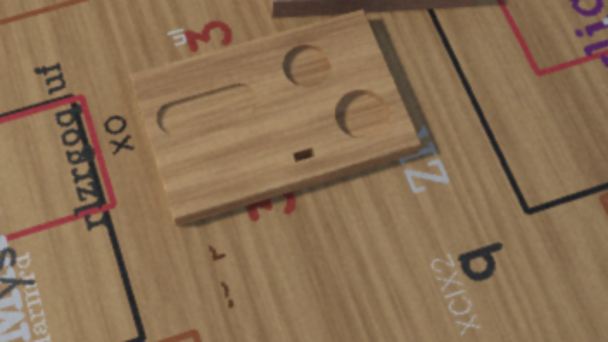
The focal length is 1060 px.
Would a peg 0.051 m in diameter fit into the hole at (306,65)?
nope

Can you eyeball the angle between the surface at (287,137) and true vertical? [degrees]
90

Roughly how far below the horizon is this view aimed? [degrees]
67

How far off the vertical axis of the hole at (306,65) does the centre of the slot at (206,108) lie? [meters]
0.060

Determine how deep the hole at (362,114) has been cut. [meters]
0.006

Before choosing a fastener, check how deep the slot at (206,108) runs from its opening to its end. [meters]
0.003

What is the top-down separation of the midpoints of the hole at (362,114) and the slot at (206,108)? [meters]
0.084

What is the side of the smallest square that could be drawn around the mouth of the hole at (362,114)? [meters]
0.030

